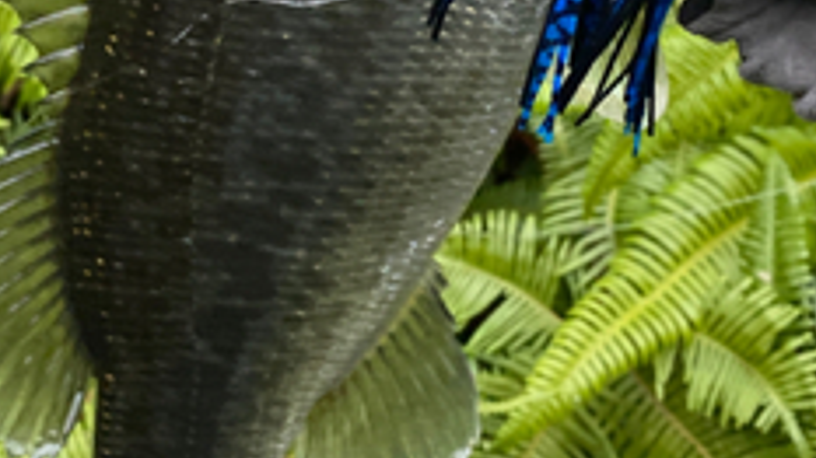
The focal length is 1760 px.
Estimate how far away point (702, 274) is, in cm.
48.6
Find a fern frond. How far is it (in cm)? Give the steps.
Position in the image: (656, 281)
Edges: (509, 442), (796, 138)
Size in the image = √((796 - 509)² + (442 - 138)²) = 418 px
Real size ≈ 11.5 cm
Depth = focal length × real size / size in the image = 1760 × 11.5 / 418 = 48.4 cm
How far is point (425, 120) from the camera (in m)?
0.333
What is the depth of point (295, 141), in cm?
33.5
